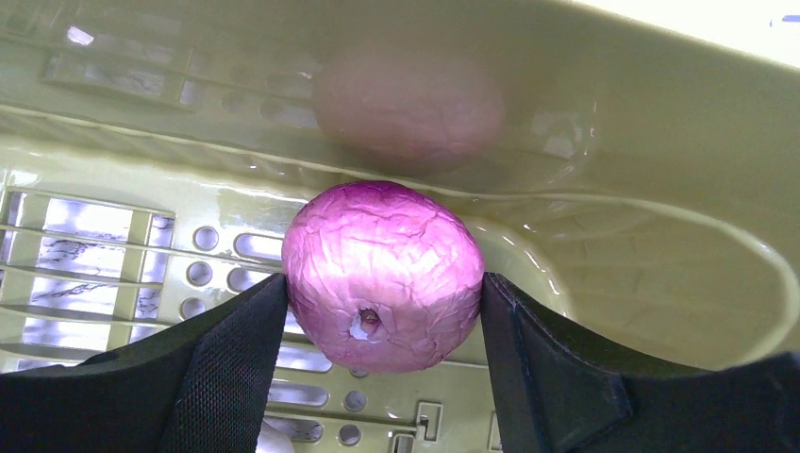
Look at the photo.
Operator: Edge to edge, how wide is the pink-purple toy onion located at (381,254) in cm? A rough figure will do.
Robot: 6 centimeters.
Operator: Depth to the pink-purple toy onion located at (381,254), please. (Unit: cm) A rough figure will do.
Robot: 12 centimeters.
